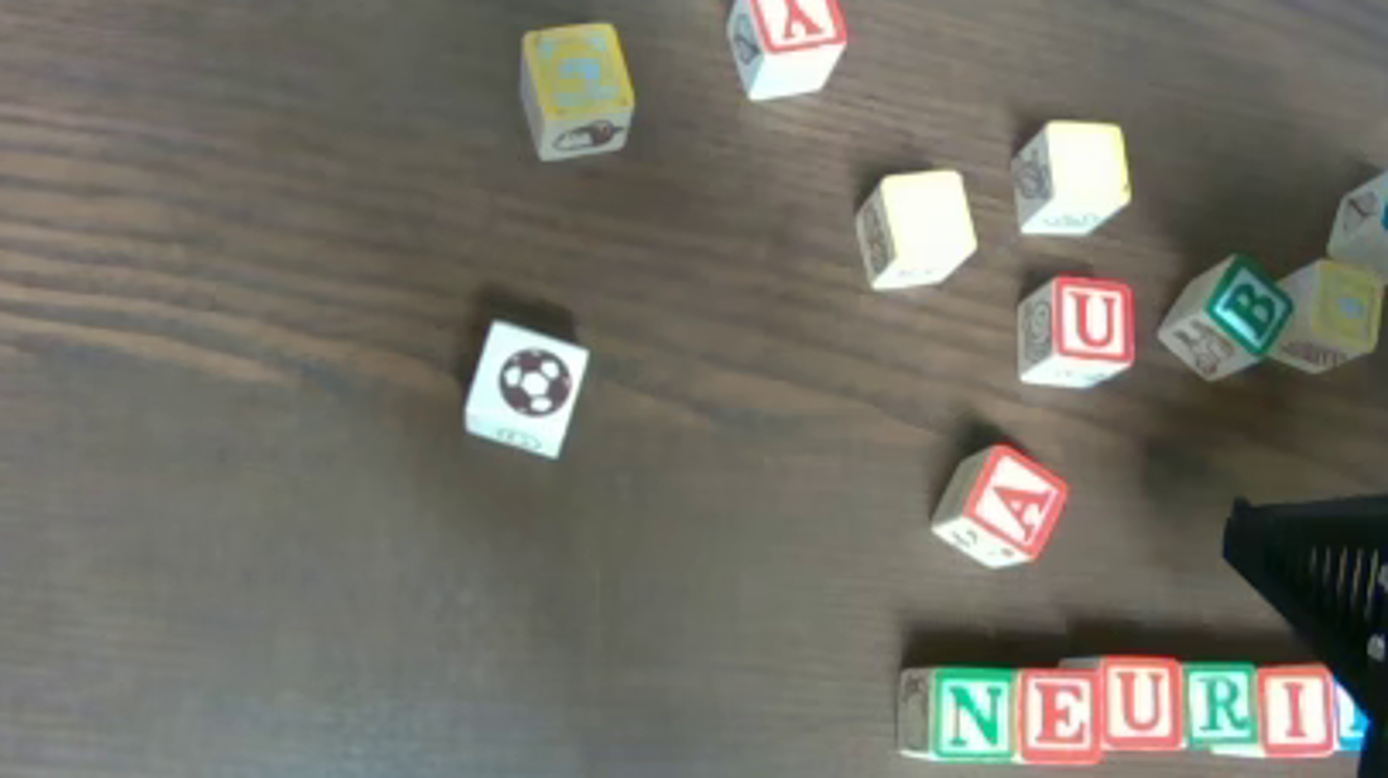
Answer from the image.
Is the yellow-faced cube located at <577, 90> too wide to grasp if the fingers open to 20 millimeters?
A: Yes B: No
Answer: A: Yes
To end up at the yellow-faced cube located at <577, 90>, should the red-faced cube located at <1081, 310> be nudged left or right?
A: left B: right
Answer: A: left
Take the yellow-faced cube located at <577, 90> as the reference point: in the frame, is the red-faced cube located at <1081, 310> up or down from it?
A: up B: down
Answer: B: down
